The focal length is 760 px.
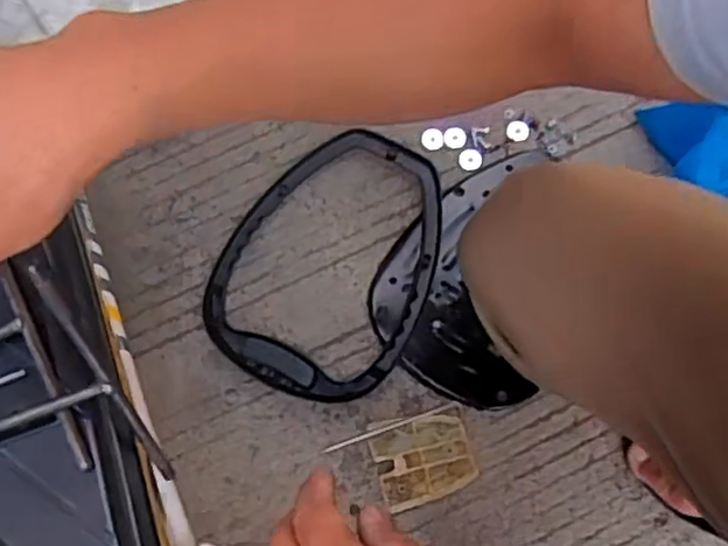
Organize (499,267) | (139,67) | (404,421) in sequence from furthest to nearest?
(404,421) > (499,267) > (139,67)

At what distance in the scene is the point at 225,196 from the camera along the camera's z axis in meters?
0.862

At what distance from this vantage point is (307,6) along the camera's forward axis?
1.081ft

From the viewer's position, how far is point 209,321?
823 mm

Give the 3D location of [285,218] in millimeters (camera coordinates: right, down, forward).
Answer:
(-92, -59, 863)

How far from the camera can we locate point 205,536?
0.771 m

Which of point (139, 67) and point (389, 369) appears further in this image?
point (389, 369)

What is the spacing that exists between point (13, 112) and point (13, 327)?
191mm

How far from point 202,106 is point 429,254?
0.537m

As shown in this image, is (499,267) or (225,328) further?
(225,328)

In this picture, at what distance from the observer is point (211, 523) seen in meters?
0.774

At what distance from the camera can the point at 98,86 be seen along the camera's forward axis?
1.005 feet

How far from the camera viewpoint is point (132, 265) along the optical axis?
0.833m

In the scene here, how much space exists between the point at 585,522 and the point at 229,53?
2.208 ft

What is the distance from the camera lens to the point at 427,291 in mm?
841

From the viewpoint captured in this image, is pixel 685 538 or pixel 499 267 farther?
pixel 685 538

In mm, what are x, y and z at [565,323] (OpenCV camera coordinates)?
(158, 42, 617)

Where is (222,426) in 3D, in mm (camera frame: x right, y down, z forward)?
(-154, 167, 800)

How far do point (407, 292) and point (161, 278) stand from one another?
27.4 centimetres

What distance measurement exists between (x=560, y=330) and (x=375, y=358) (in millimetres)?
268

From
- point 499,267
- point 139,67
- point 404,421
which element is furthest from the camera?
point 404,421

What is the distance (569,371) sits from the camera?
0.615 metres

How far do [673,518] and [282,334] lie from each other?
460 mm
